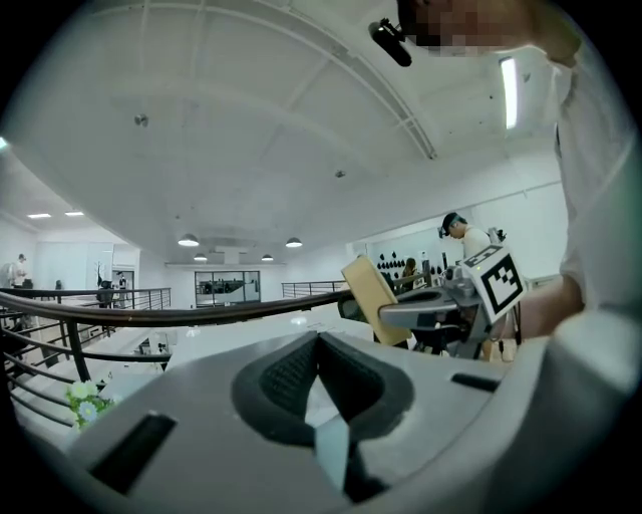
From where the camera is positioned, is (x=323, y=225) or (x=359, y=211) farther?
(x=323, y=225)

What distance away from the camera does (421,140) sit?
2.12 meters

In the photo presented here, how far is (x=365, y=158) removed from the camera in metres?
2.90

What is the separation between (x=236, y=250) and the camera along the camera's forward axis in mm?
5704

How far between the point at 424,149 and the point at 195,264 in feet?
27.03

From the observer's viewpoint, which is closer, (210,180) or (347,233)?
(210,180)

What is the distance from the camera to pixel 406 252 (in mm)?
4857

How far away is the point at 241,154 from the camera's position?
2.42 m

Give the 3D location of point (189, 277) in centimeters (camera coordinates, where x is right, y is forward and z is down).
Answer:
(-542.2, 505.4, 87.1)

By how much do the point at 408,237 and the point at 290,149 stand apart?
4.47 m

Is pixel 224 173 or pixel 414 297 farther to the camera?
pixel 224 173

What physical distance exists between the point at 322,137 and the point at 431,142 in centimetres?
209.9

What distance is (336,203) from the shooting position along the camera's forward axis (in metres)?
4.63

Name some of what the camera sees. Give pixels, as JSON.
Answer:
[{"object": "container", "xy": [366, 296]}]

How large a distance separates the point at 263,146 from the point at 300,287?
4591mm

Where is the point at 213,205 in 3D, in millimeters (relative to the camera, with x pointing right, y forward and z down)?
(-2999, 3587, -1428)

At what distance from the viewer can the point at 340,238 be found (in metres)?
4.85

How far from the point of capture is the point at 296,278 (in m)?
5.76
